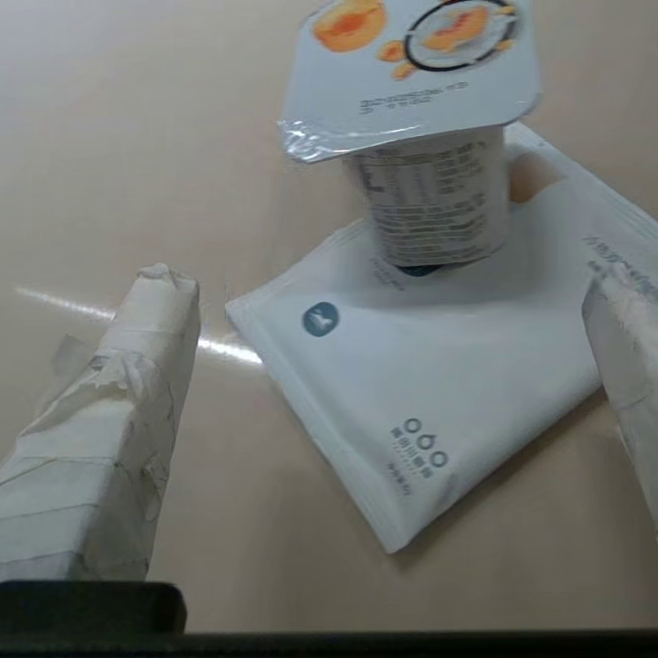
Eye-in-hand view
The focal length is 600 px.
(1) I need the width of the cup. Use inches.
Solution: 1.7 inches
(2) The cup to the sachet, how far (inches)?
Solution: 2.3 inches
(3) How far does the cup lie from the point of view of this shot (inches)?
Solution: 6.3 inches
